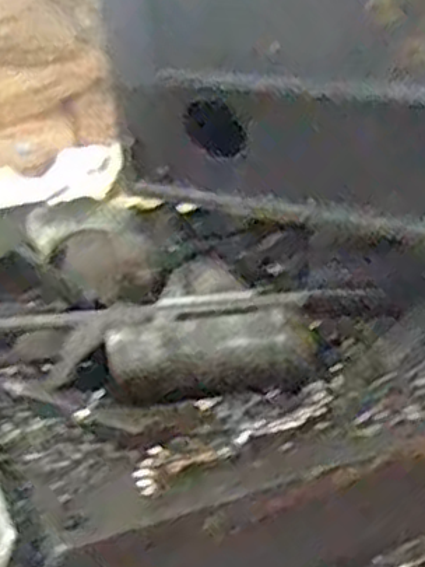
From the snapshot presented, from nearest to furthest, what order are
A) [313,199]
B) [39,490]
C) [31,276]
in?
1. [39,490]
2. [313,199]
3. [31,276]

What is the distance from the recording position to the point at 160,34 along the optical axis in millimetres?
582

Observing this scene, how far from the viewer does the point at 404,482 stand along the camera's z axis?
53.7 centimetres

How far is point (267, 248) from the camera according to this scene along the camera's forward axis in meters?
0.745

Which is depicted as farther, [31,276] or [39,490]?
[31,276]

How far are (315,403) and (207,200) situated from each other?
0.142 metres

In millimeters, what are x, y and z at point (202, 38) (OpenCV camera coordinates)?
(-6, -146, 580)

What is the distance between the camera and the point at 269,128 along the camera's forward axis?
57.9 centimetres

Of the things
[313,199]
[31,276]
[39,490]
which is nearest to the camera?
[39,490]

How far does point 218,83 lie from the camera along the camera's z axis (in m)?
0.588

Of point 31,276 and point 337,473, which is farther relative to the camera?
point 31,276

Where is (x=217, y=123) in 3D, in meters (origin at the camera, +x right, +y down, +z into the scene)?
(0.003, -0.098, 0.598)

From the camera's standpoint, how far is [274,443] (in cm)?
53.2

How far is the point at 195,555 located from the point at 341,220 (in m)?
0.212

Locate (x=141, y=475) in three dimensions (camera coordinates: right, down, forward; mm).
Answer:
(-38, 103, 502)

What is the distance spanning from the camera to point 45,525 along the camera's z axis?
498 mm

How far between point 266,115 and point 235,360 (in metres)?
0.148

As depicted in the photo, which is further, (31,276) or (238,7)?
(31,276)

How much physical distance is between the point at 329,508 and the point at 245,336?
0.116m

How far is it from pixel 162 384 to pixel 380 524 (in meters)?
0.152

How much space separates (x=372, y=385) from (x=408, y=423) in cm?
3.5

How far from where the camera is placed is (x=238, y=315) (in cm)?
58.2

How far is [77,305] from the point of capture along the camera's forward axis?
629 mm
